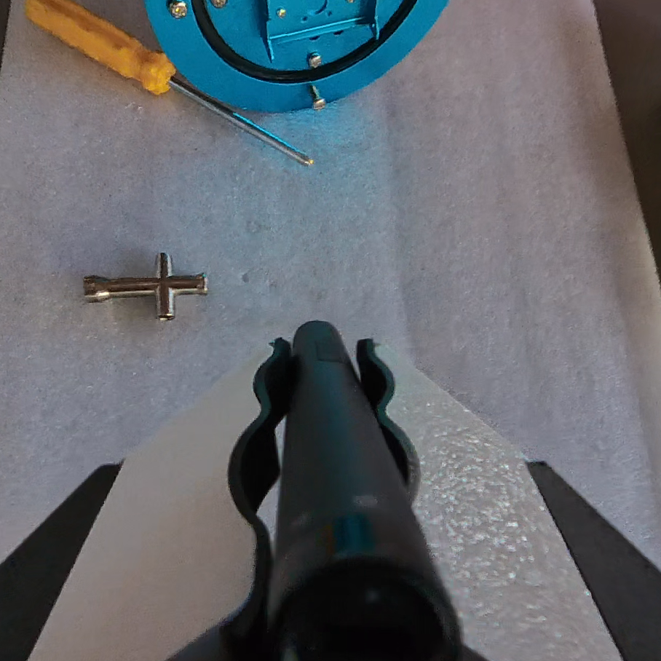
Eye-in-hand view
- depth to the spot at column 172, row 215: 10 inches.
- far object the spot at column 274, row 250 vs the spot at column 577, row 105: The spot at column 577, row 105.
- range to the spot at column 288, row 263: 10 inches.
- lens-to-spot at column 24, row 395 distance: 9 inches.
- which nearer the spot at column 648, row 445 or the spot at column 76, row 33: The spot at column 648, row 445.
